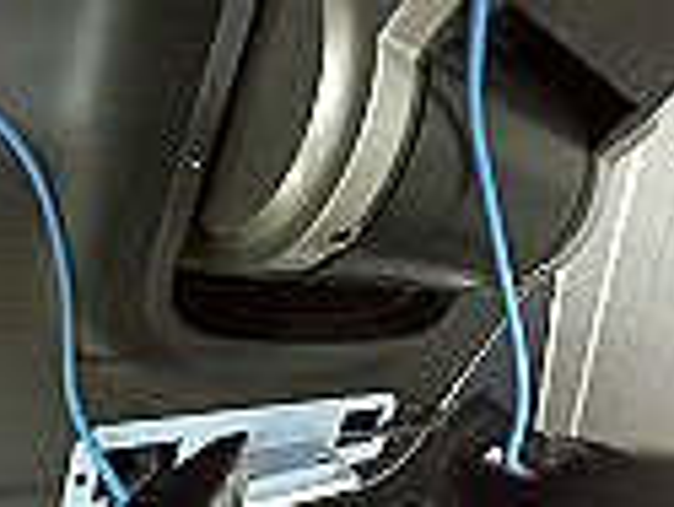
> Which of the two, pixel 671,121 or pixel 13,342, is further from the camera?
pixel 671,121
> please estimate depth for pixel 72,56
roughly 16 cm
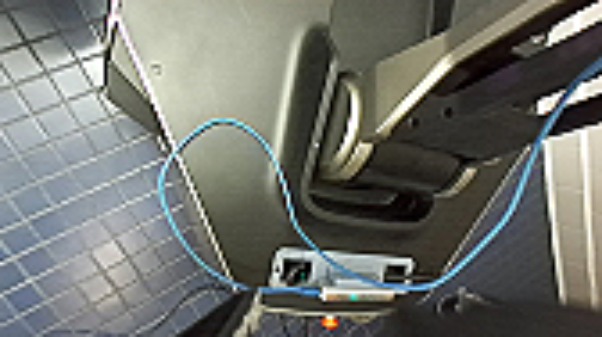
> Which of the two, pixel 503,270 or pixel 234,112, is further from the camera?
pixel 503,270
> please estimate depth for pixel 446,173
roughly 36 cm
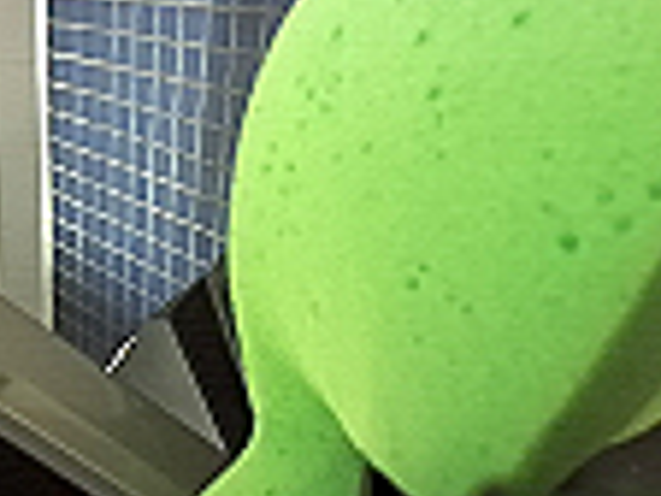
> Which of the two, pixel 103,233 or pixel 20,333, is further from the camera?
pixel 103,233
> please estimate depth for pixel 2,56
roughly 90 cm
